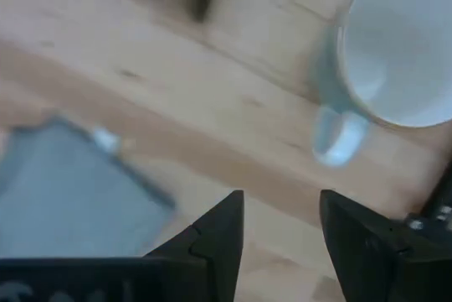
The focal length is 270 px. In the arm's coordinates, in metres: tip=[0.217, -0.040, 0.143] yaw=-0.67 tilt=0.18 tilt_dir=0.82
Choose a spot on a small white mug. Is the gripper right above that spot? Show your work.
Small white mug: pixel (423, 59)
Spot straight below the gripper: (264, 142)
Offset right in the image ≈ 0.149 m
Offset up in the image ≈ 0.080 m
Image right, in the arm's axes = (cos(yaw), sin(yaw)) = (cos(-0.67), sin(-0.67)) = (0.784, -0.621)
Image up, in the arm's axes = (-sin(yaw), cos(yaw)) = (0.621, 0.784)
Move = offset right × image right + offset up × image up = 0.149 × (0.784, -0.621) + 0.080 × (0.621, 0.784) = (0.166, -0.030) m
New position = tip + move = (0.217, -0.040) + (0.166, -0.030) = (0.383, -0.070) m
Distance to move = √(0.166² + (-0.030)²) = 0.169 m
Lined up (within 0.02 m)? 0.169 ≥ 0.02, so no
